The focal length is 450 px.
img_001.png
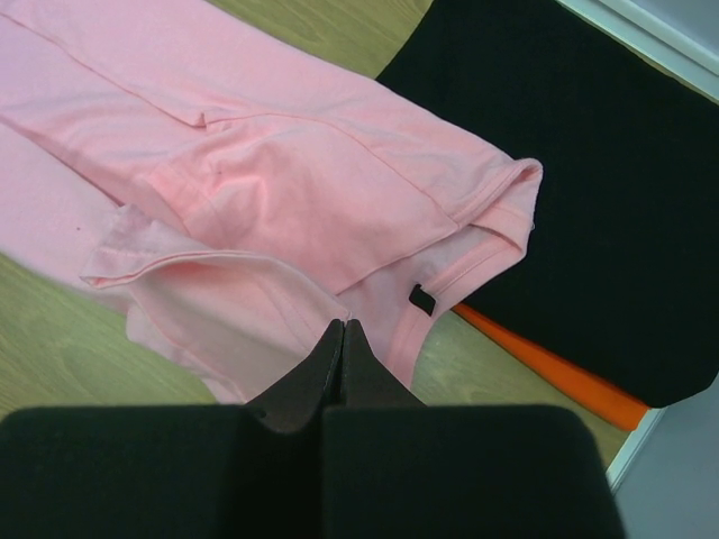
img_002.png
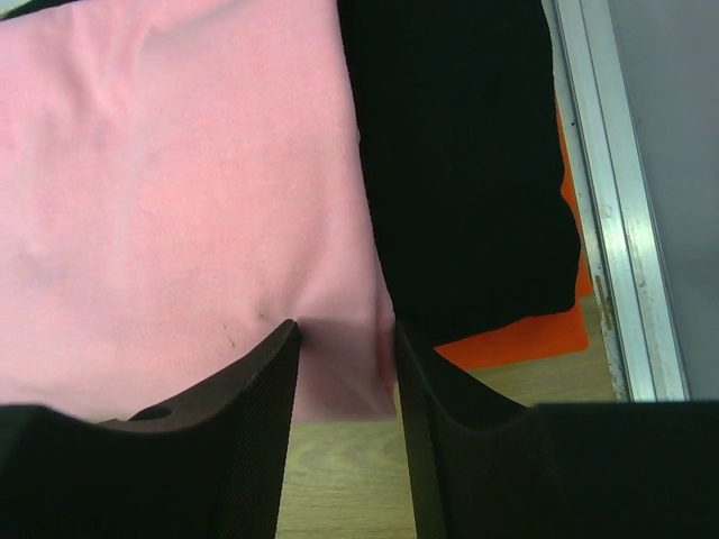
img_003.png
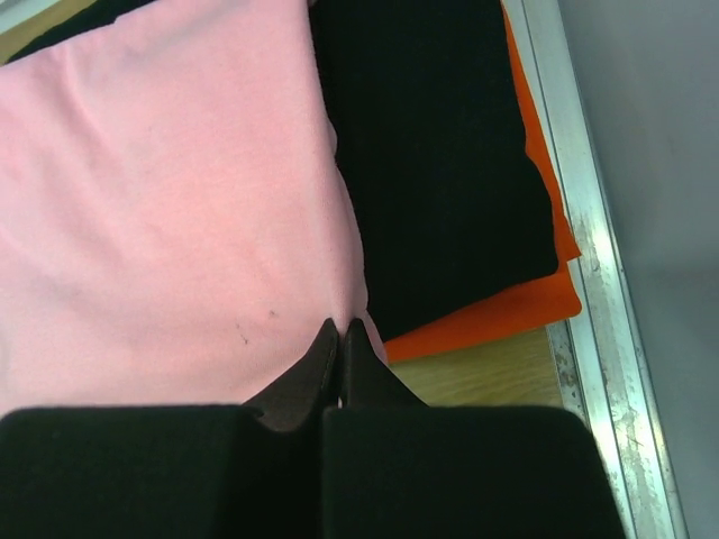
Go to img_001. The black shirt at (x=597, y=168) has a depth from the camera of 29.2 centimeters.
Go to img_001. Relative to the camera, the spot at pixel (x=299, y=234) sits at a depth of 31.8 centimeters.
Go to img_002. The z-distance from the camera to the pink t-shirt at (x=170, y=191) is 16.6 centimeters.
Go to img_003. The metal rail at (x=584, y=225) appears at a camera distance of 21.5 centimeters.
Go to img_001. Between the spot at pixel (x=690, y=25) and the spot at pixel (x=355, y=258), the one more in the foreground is the spot at pixel (x=355, y=258).
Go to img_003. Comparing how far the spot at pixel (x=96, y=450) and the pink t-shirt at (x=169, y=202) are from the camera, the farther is the pink t-shirt at (x=169, y=202).
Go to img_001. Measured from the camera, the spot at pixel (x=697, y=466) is 28.8 centimeters away.
